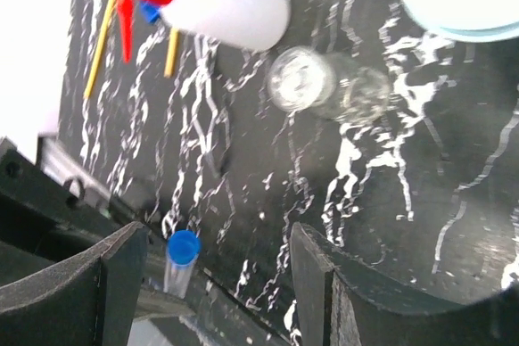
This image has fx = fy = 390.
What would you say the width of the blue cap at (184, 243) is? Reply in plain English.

roughly 1.3 cm

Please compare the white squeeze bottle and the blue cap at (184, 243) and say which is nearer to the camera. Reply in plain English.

Should be the blue cap.

